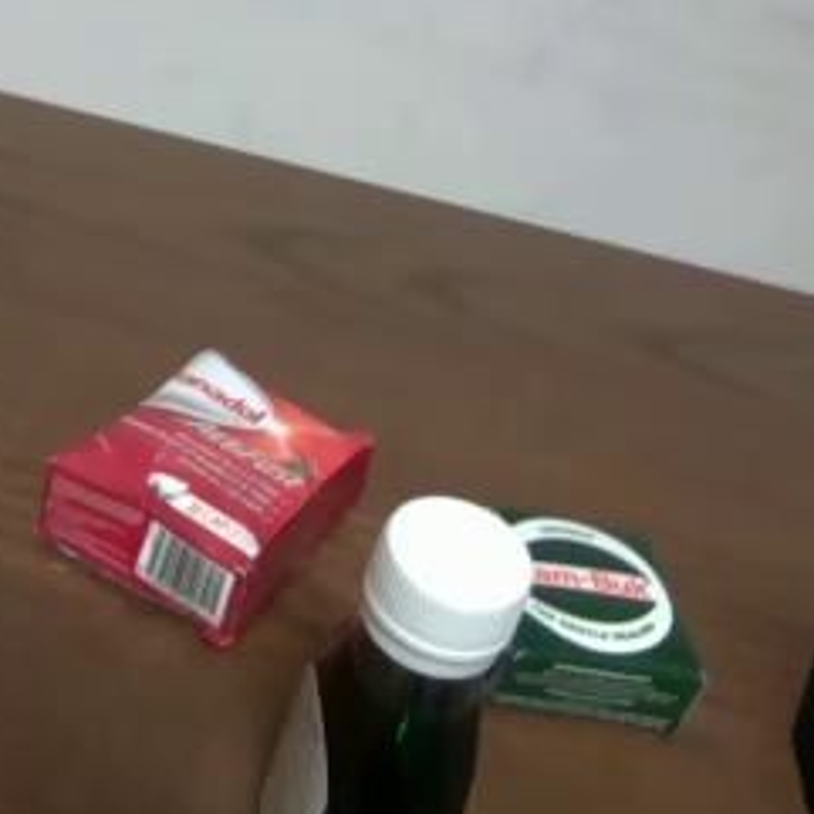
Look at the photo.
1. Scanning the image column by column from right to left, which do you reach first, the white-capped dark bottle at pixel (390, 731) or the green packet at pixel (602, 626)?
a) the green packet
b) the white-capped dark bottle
a
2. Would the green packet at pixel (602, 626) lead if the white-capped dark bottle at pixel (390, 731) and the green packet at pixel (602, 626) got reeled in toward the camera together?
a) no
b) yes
a
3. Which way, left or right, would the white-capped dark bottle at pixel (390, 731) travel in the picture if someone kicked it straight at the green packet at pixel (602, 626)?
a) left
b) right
b
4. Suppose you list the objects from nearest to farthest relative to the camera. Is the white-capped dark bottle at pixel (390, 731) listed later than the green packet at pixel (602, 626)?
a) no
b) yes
a
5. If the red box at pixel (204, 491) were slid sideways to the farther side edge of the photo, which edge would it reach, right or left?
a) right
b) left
a
